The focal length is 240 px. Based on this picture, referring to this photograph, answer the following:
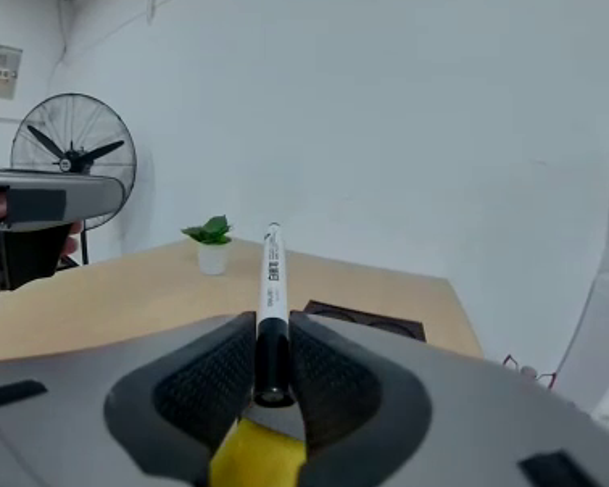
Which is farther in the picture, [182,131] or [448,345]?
[182,131]

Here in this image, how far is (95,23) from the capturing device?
1086 millimetres

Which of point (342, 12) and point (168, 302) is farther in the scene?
point (342, 12)

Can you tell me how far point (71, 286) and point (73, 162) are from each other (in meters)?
0.909

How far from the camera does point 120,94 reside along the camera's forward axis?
1.122 meters

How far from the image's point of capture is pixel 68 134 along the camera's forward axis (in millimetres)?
842

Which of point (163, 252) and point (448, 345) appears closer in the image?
point (448, 345)

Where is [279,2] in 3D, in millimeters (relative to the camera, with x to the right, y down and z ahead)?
(-80, -1008, 715)

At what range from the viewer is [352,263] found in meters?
0.880

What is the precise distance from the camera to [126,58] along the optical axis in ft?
3.432

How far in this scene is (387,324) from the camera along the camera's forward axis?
0.390 meters

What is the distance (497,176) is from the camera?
26.41 inches

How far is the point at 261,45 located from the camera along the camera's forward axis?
791 millimetres

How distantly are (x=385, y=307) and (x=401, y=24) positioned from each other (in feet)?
3.016

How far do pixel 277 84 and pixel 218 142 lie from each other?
36.6 centimetres

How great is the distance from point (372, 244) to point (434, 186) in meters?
0.283

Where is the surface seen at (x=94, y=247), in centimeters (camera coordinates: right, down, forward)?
(-162.4, 10.6, 152.3)
